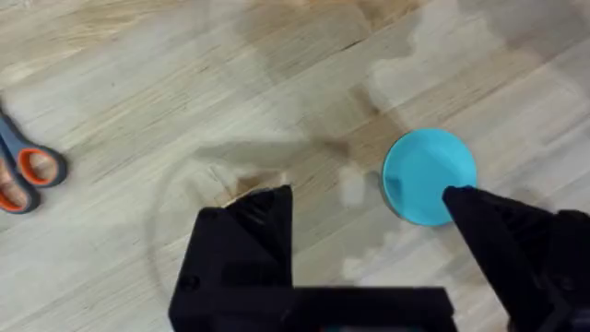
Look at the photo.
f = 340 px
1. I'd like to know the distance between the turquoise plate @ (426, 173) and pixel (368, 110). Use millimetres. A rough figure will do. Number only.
103
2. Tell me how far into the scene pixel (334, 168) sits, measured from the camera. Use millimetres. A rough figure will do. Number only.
396
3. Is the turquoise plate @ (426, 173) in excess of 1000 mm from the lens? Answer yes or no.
No
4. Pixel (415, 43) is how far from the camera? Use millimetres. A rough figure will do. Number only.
411
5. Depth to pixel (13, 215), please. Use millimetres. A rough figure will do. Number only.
363
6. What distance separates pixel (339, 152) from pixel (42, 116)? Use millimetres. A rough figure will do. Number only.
334
